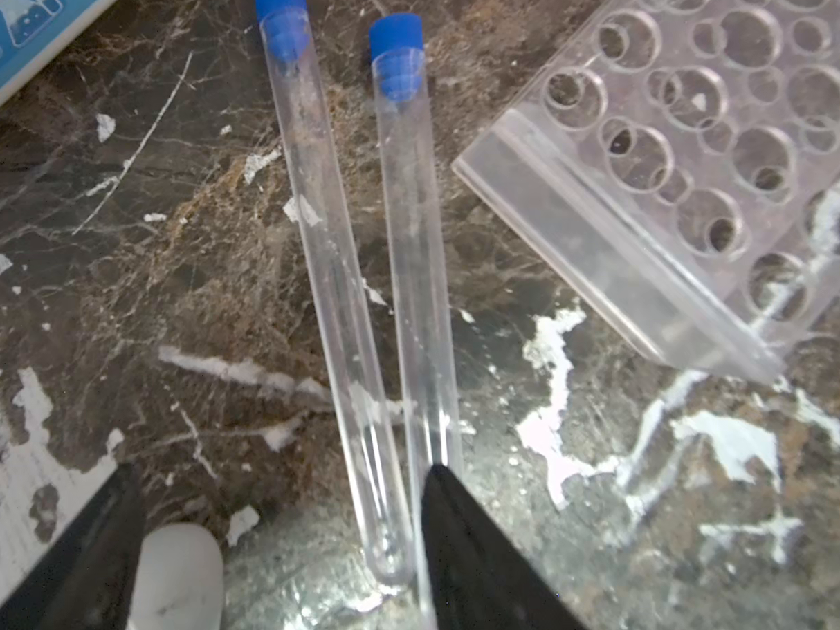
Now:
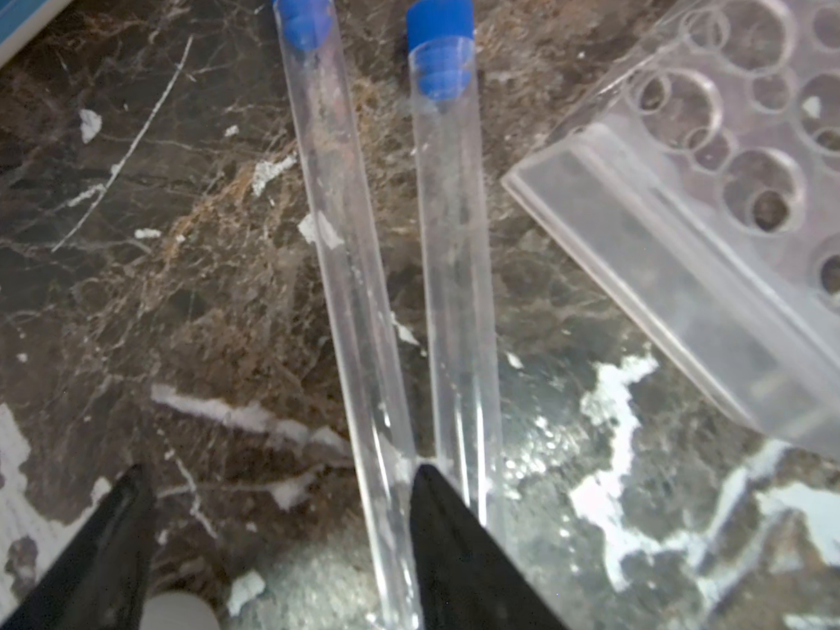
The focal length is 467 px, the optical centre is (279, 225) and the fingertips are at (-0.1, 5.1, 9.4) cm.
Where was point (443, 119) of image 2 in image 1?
[401, 117]
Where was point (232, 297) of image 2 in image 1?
[227, 269]
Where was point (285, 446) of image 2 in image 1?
[275, 396]
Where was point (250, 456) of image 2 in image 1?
[244, 405]
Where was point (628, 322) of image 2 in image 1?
[560, 281]
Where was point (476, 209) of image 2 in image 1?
[430, 190]
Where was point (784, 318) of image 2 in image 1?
[679, 275]
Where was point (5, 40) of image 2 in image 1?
[37, 55]
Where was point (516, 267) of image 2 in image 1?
[466, 237]
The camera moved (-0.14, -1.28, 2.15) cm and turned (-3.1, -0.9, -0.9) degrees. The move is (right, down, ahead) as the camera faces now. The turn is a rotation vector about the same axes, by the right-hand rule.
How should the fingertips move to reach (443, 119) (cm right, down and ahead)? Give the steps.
Same point in image 1: (401, 117)
Lens distortion: small
Without the rotation = (401, 117) rotated by (3.1, 0.9, 0.9) degrees = (413, 92)
Shift in x = 413 - 443 = -30 px
Pixels from centre = 413 - 279 = 134 px
Depth = (focal length * move right - pixels from centre * move ahead) / shift = (467 * (-0.14) - 134 * 2.15) / (-30) = (-65.38 - 288.1) / (-30) = -353.48 / (-30) = 11.8 cm
Right of the camera ~ 4.2 cm
Down from the camera ~ -2.5 cm
Offset = (right, down, depth) - fingertips = (4.2, -2.5, 11.8) - (-0.1, 5.1, 9.4) = (4.3, -7.6, 2.4) cm
Between the fingers? no
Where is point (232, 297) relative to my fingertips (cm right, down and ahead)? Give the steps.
Same point in image 1: (227, 269)
Lens distortion: small
Without the rotation = (227, 269) rotated by (3.1, 0.9, 0.9) degrees = (234, 243)
Shift in y = 243 - 297 = -54 px
Pixels from centre = 243 - 225 = 18 px
Depth = (focal length * move down - pixels from centre * move ahead) / shift = (467 * (-1.28) - 18 * 2.15) / (-54) = (-597.76 - 38.7) / (-54) = -636.46 / (-54) = 11.8 cm
Right of the camera = (x - centre x) * depth / focal length = (232 - 279) * 11.8 / 467 = -1.2 cm
Down from the camera = (y - centre y) * depth / focal length = (297 - 225) * 11.8 / 467 = 1.8 cm
Offset = (right, down, depth) - fingertips = (-1.2, 1.8, 11.8) - (-0.1, 5.1, 9.4) = (-1.1, -3.3, 2.4) cm
Between the fingers? no
